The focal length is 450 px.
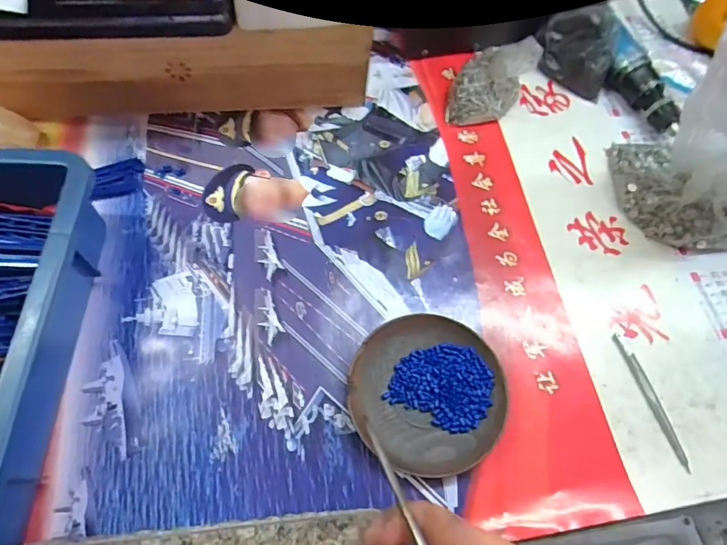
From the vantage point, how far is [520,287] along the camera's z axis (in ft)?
1.29

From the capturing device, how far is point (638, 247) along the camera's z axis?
0.41m

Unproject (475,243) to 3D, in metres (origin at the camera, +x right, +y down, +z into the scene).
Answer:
(0.100, -0.026, 0.407)

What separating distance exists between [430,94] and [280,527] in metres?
0.42

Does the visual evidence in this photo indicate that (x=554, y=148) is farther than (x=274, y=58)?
Yes

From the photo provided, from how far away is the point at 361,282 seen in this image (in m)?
0.38

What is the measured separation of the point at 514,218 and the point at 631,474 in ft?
0.74

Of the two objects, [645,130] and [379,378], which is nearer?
[379,378]

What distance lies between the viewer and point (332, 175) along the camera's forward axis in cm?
43.0

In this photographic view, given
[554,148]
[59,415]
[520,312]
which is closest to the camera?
[59,415]

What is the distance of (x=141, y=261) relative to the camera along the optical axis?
1.249ft

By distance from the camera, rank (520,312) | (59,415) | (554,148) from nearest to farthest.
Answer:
(59,415), (520,312), (554,148)

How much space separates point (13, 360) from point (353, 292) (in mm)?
230

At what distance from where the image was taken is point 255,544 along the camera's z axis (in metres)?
0.28

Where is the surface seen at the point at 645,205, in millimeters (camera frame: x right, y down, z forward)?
(262, -62, 421)

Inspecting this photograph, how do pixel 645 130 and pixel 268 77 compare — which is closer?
pixel 268 77

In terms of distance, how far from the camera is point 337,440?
1.084 ft

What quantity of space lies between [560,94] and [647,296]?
23.3cm

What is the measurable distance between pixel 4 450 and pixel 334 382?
202mm

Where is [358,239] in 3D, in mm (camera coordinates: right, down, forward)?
(-4, -29, 402)

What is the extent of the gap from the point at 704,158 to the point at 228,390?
1.359 ft

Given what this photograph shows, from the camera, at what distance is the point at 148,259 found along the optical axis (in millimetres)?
383

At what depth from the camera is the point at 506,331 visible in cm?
37.4
